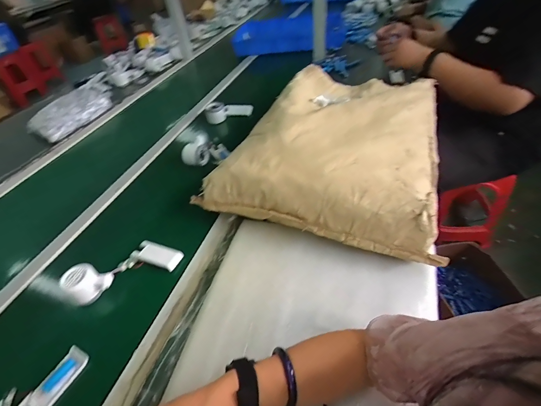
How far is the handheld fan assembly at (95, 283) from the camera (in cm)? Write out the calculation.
Endpoints: (64, 294), (177, 249)
Actual span ~ 23.5 cm
Apparent span = sqrt((177 - 64)**2 + (294 - 249)**2) = 122 px
Focal length ~ 290 px
Distance from the camera = focal length * actual span / apparent span = 290 * 23.5 / 122 = 55.9 cm
